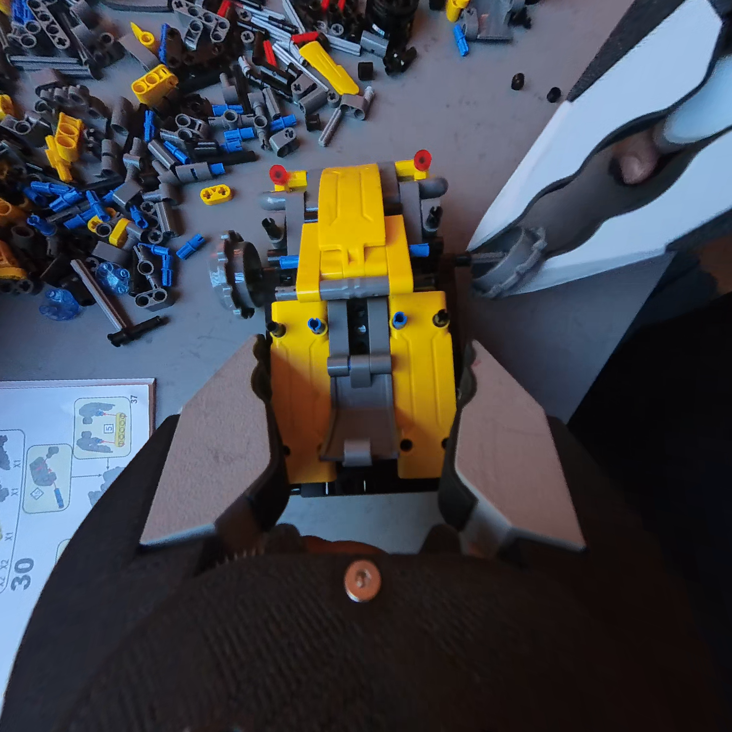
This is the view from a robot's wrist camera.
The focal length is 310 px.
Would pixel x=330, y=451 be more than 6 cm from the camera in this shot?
Yep.
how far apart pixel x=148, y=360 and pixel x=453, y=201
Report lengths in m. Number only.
0.193
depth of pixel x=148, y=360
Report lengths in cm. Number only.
15.7
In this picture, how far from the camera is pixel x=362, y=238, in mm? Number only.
110
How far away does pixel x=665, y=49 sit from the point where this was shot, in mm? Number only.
105
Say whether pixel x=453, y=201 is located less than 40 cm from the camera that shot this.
Yep.
